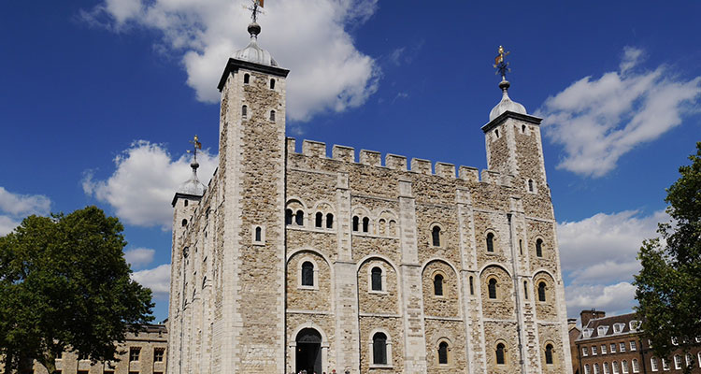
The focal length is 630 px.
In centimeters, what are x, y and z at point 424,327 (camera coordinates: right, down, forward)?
(359, 679, 3034)

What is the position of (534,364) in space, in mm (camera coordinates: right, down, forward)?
(9436, 9100, 32312)

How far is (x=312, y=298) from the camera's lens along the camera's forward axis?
93.9ft

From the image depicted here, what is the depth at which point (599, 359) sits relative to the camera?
2450 inches

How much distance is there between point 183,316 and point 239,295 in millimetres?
14689

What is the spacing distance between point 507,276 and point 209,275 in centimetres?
1551

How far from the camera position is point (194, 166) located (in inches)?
1854

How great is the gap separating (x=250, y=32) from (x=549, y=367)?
2348 cm

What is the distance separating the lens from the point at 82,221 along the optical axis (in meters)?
34.1

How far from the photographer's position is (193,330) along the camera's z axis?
116ft

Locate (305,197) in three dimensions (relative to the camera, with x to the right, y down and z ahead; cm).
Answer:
(-216, 51, 2995)

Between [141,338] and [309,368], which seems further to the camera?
[141,338]

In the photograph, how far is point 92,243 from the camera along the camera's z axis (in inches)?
1341

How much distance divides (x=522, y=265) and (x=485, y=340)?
4.92 metres

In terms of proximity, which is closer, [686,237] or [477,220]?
[686,237]

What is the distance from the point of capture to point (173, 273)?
46062 mm

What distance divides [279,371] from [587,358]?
154ft

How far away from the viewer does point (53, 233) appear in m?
33.5

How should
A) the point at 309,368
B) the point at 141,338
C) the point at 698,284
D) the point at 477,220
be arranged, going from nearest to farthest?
the point at 698,284, the point at 309,368, the point at 477,220, the point at 141,338

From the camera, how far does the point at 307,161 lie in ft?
101

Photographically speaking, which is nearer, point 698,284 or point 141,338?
point 698,284

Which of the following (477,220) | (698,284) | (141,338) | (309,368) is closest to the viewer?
(698,284)

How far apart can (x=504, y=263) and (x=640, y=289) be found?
326 inches
